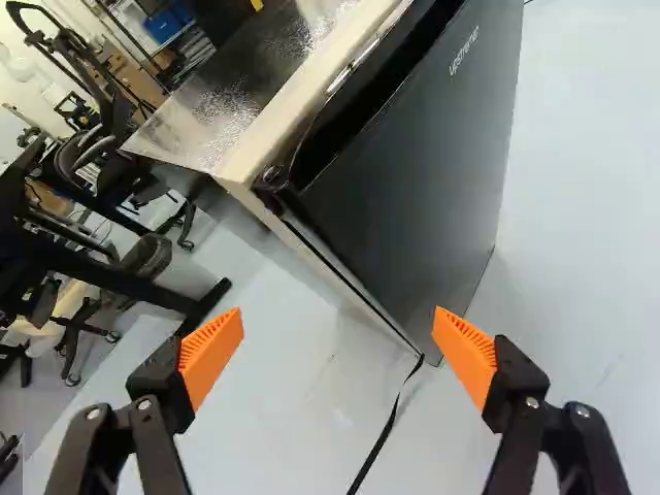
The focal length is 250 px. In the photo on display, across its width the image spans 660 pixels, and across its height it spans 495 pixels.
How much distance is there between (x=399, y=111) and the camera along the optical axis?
184mm

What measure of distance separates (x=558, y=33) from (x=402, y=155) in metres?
1.892

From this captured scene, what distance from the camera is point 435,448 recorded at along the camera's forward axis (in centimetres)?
66.2

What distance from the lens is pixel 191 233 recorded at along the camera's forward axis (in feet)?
5.780

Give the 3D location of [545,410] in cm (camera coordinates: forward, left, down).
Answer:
(10.2, -8.7, 6.5)

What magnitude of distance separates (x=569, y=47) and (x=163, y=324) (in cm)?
260.0

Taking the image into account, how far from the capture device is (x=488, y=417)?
11.7 cm

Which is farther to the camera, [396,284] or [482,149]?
[482,149]

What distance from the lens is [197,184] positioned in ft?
0.810

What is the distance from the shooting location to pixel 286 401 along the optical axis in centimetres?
89.2

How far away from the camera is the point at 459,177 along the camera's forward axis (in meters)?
0.330

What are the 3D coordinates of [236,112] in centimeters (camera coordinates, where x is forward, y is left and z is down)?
(21.5, 9.1, -12.8)

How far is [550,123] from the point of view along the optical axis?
100.2cm

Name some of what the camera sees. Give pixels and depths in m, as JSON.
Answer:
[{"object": "fridge", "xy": [306, 94], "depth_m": 0.171}]

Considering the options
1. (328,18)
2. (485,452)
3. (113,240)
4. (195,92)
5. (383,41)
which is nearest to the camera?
(383,41)

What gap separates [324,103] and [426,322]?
0.410 m

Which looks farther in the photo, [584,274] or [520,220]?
[520,220]

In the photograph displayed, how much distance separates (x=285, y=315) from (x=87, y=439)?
1.019 metres
